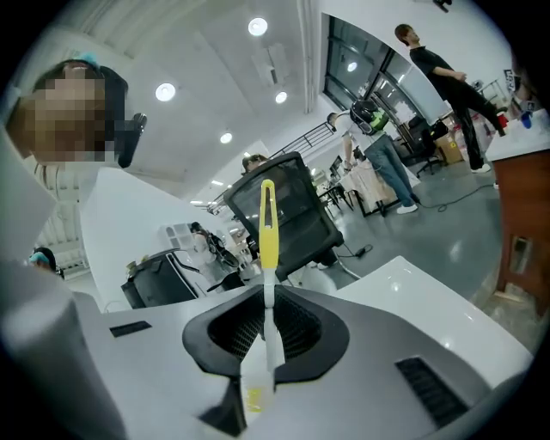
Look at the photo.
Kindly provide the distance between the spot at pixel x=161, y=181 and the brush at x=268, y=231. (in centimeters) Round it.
695
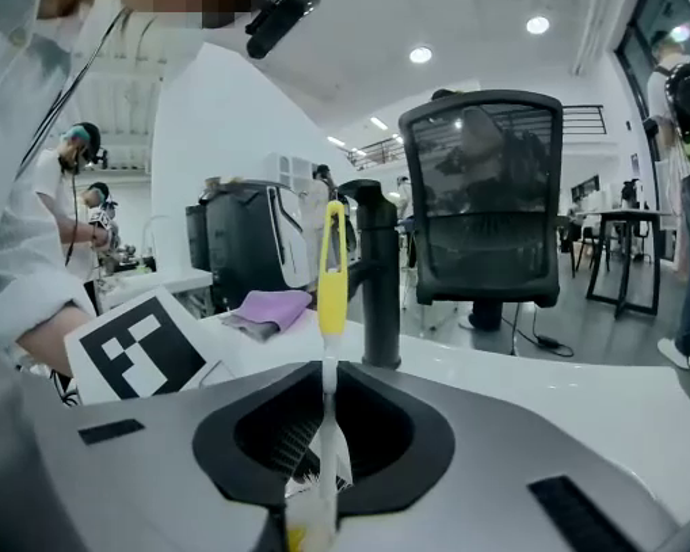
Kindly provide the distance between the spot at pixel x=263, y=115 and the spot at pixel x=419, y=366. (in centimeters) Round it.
341
